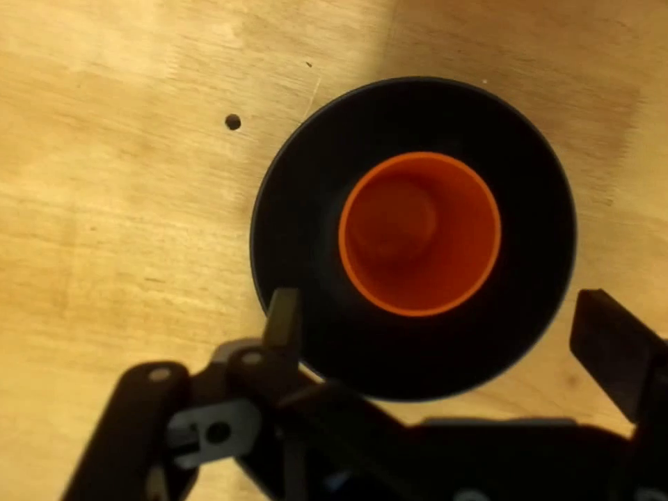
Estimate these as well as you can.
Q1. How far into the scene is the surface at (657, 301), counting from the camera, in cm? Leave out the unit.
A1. 34.2

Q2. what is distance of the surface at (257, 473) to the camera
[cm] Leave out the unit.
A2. 11.1

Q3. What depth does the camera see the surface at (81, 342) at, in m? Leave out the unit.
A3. 0.336

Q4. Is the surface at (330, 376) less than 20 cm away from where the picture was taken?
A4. no

